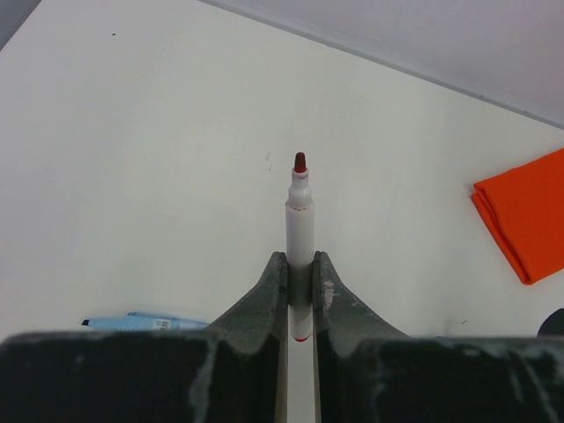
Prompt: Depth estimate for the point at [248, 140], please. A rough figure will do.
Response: 19in

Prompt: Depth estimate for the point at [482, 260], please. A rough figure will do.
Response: 19in

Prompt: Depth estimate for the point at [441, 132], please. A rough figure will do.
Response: 22in

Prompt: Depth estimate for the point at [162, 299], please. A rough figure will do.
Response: 15in

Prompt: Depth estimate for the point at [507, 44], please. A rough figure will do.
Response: 22in

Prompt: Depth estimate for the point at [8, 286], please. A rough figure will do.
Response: 14in

